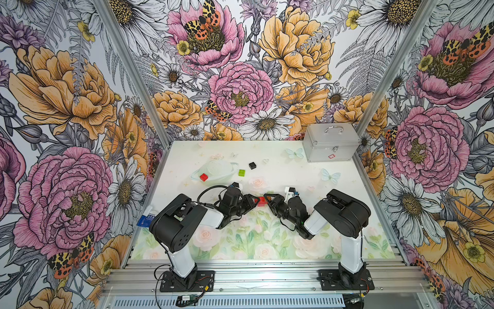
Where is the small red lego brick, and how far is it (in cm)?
(203, 177), 106.6 cm
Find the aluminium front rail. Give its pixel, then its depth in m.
(232, 277), 1.138 m
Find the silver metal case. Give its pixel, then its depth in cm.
(330, 142), 105.3 cm
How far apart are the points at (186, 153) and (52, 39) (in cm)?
73.3
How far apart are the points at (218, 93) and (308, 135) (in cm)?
54.2
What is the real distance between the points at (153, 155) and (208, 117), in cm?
38.1
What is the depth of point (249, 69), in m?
0.921
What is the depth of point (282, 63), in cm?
90.4
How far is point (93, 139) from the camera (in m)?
0.693
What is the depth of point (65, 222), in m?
0.593
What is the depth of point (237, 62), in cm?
89.7
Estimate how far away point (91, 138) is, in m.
0.681
